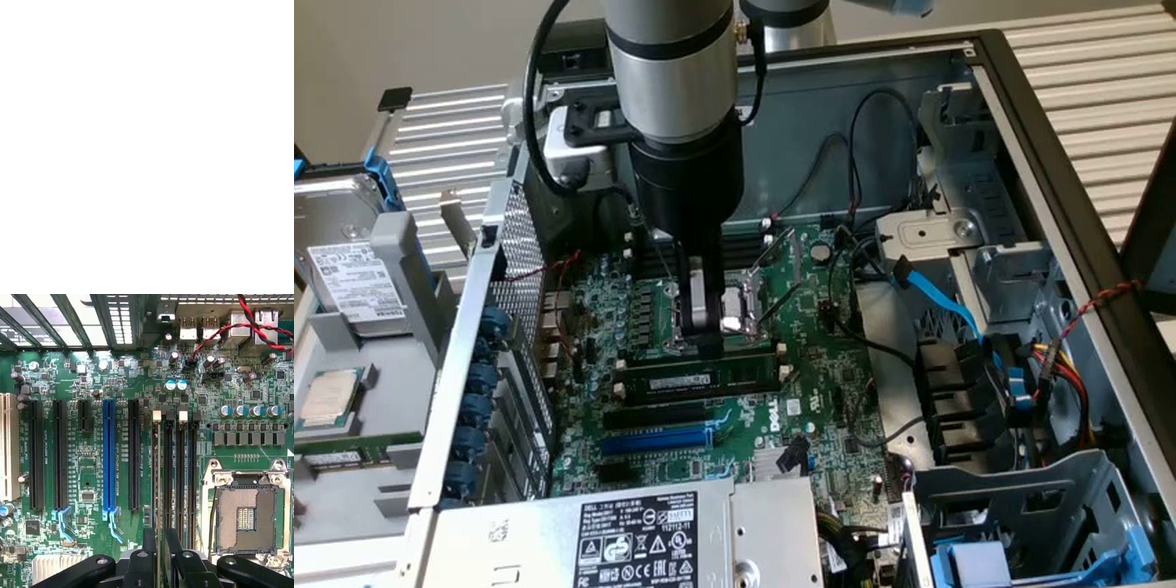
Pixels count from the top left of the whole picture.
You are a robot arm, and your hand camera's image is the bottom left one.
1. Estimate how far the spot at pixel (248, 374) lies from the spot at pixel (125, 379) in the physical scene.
Roughly 0.104 meters
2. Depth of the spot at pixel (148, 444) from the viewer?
Roughly 0.204 meters
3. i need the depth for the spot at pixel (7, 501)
Roughly 0.201 meters
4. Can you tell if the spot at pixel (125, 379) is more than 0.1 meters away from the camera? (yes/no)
Yes
